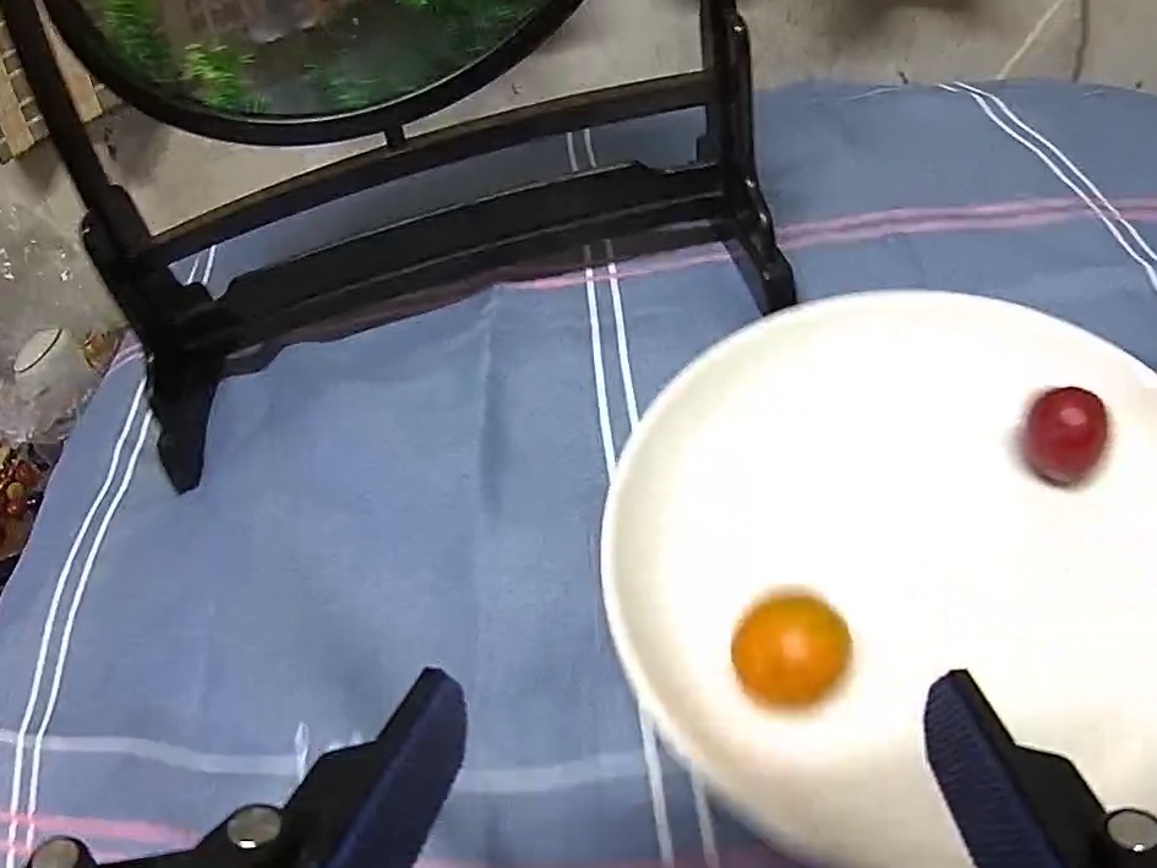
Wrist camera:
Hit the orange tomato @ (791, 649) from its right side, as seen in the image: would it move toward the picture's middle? yes
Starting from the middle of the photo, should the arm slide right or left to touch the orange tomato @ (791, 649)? right
